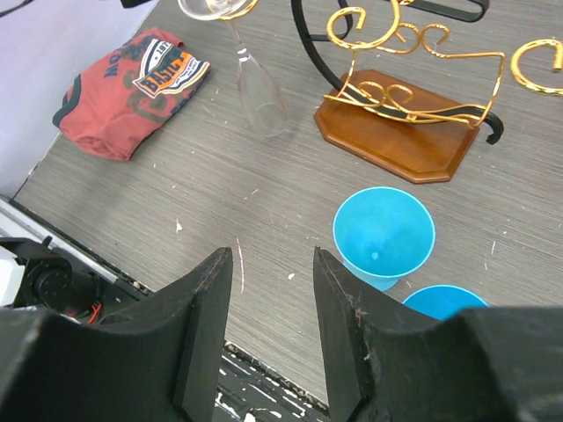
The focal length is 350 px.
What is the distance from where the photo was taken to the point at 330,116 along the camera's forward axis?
1.693 feet

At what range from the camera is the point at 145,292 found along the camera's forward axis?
1.674 ft

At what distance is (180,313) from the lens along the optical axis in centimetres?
7.8

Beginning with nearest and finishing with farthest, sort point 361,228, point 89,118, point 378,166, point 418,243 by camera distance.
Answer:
1. point 418,243
2. point 361,228
3. point 378,166
4. point 89,118

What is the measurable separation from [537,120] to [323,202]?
1.019ft

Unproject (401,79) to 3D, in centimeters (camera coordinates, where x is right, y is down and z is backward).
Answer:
(19.2, -20.8, -52.7)

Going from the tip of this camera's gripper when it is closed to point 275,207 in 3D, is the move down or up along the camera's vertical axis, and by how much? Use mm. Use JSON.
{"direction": "up", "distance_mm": 29}

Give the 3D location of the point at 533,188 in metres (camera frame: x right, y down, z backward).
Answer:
(0.330, -0.034, -0.439)

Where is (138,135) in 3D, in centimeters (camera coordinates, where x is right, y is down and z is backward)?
(-22.6, -13.0, -56.3)

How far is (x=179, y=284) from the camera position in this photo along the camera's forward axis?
0.10 m

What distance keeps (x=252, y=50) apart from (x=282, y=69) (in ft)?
0.25

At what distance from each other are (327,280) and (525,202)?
1.468ft

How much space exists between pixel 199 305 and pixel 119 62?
26.32 inches

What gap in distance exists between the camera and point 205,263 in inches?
4.92

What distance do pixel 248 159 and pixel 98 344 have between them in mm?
504

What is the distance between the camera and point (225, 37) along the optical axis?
2.063 feet

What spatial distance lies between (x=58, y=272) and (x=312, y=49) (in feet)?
1.40

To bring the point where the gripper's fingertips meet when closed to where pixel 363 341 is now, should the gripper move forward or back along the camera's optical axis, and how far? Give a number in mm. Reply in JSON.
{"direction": "back", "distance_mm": 86}

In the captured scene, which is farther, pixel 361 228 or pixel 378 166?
pixel 378 166

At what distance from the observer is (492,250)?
0.43 meters

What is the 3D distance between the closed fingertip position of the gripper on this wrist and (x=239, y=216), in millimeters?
365

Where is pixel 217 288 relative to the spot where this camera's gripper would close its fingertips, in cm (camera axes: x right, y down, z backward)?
(-1.7, 0.6, 3.9)

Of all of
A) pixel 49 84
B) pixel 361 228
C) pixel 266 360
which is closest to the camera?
pixel 361 228

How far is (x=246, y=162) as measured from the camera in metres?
0.54

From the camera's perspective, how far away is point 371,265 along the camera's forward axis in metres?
0.40

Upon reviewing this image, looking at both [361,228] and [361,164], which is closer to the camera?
[361,228]

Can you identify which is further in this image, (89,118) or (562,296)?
(89,118)
